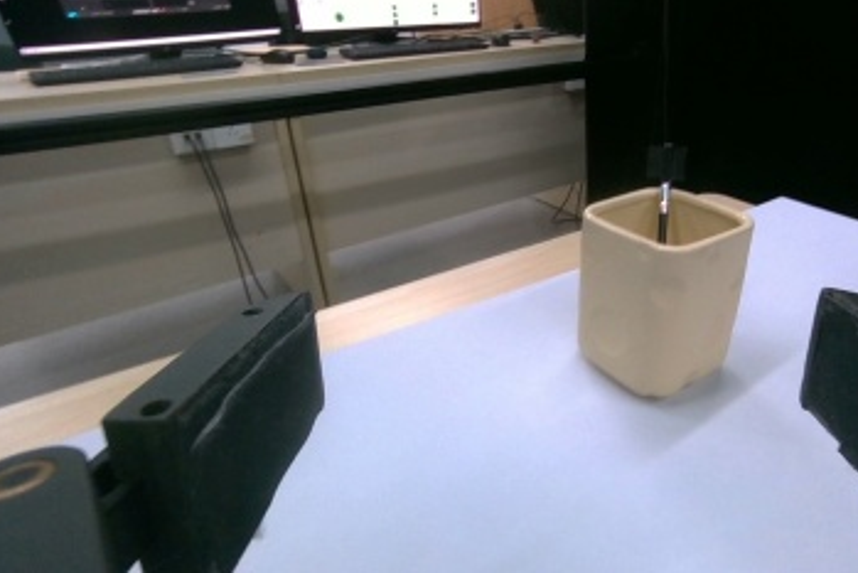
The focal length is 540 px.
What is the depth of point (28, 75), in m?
1.199
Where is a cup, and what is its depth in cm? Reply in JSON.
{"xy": [662, 303], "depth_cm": 29.5}
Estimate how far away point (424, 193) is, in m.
1.641
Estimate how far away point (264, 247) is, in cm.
141.0
